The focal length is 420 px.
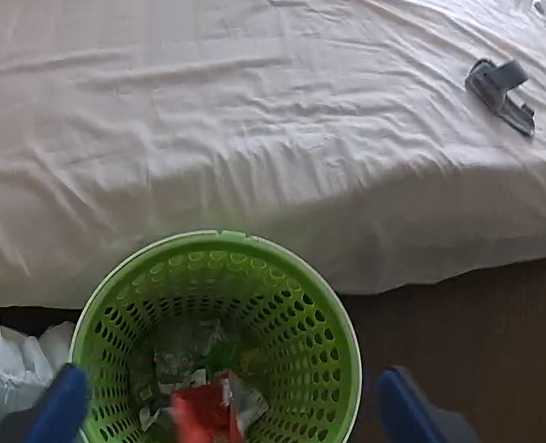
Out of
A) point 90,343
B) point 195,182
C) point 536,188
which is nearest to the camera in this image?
point 90,343

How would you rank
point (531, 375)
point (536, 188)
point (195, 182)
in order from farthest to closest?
point (531, 375) → point (536, 188) → point (195, 182)

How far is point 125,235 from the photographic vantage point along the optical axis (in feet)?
1.386

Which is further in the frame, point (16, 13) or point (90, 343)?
point (16, 13)

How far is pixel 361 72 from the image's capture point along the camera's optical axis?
0.585 meters

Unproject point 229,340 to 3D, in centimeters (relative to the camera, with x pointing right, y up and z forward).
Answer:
(-6.0, -17.0, 58.1)

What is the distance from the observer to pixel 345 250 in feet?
1.753

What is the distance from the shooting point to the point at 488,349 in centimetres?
100.5

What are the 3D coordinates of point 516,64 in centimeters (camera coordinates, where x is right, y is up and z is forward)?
(43.2, 28.5, 61.7)

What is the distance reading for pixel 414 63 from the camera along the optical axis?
62.9 cm

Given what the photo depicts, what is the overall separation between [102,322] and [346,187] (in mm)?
303

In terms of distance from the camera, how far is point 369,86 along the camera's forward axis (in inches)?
22.54

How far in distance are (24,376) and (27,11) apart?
20.83 inches

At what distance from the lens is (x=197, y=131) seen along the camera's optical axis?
0.472 meters

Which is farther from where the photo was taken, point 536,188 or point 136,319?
point 536,188

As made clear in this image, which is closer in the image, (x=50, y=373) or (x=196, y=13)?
(x=50, y=373)

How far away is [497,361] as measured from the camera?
39.30 inches

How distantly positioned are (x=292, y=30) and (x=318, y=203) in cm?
29.4

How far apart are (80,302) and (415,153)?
0.448m

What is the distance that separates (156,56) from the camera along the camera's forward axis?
51.3 centimetres

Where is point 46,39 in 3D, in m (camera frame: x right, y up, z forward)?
(-0.307, 0.265, 0.490)

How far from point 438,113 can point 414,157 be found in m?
0.123

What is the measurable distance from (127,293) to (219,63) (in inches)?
12.54
